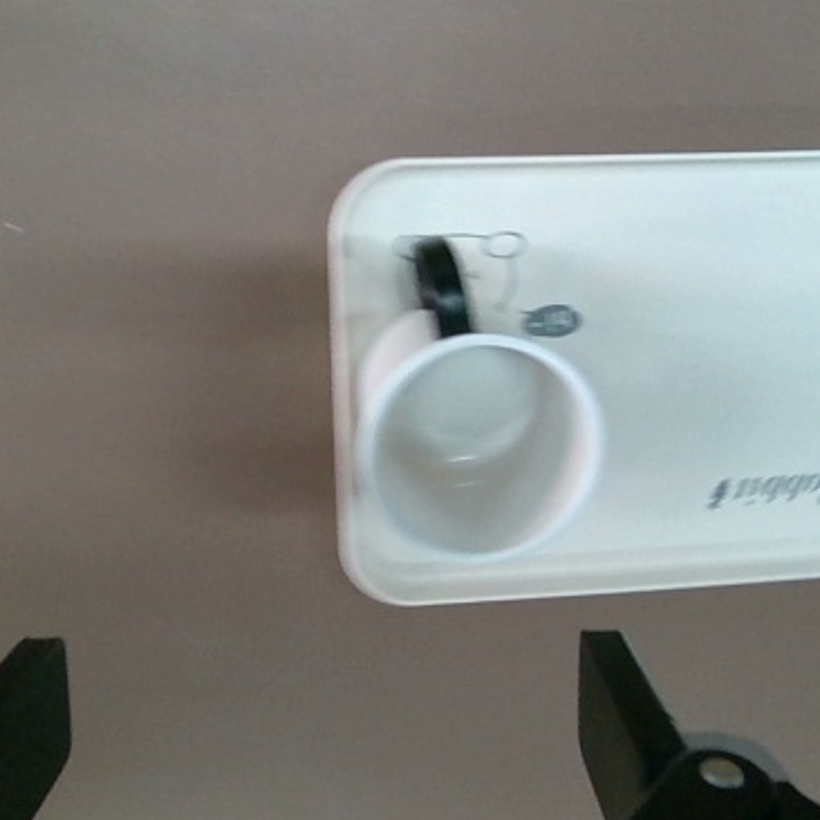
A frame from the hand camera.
The side offset from the fingertips to the small white mug near <476, 444> works out to 0.055 m right.
Counting only the direction the gripper points, the small white mug near <476, 444> is ahead of the jaw tips by 0.256 m.
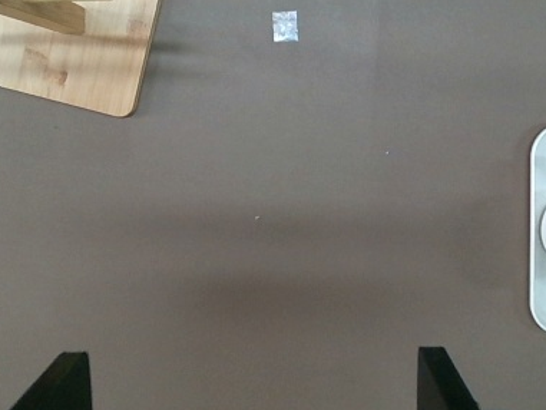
The side offset from the fingertips to the wooden rack near <59, 17> works out to 0.195 m left.
Counting only the direction the gripper points, the wooden rack near <59, 17> is ahead of the jaw tips by 0.336 m.
